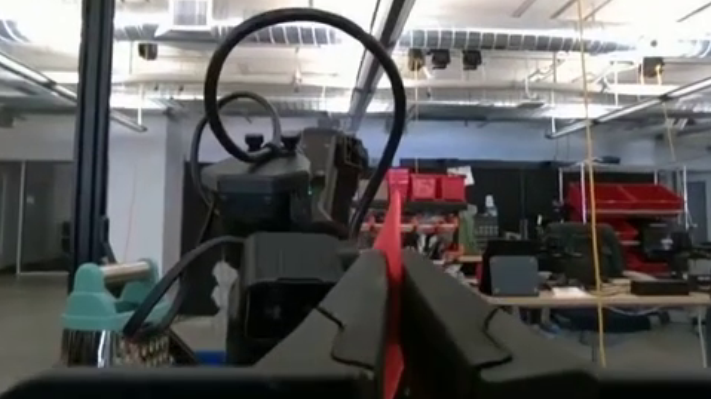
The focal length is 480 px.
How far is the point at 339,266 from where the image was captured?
0.760 feet

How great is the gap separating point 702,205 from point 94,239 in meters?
5.89

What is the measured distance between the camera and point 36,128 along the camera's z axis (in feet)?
15.68

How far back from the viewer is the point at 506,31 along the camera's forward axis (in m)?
3.90

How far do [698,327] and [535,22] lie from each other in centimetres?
252.9

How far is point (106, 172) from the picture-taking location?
679 mm

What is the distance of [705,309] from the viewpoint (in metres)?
2.64

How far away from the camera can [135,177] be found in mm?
4918

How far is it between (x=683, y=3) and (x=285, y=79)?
335.4cm

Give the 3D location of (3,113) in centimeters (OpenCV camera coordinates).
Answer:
(-361.6, -88.2, 473.9)

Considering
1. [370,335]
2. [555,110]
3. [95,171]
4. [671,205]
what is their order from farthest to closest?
[555,110] → [671,205] → [95,171] → [370,335]

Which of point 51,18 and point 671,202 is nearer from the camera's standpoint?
point 51,18

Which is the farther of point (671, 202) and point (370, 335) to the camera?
point (671, 202)

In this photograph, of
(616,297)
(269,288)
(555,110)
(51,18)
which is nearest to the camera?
(269,288)

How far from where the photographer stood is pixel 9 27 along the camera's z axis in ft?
11.59

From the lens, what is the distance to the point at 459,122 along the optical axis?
5097mm

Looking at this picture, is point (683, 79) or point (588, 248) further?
point (683, 79)

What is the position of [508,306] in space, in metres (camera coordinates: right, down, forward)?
(0.691, 0.484, 2.209)

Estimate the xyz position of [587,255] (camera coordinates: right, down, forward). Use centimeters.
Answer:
(129.1, 31.4, 272.1)

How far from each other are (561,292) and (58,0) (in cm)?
397.9

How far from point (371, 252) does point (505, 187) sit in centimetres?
504.9

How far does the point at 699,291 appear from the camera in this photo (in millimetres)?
2419

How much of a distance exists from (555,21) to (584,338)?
8.304 feet
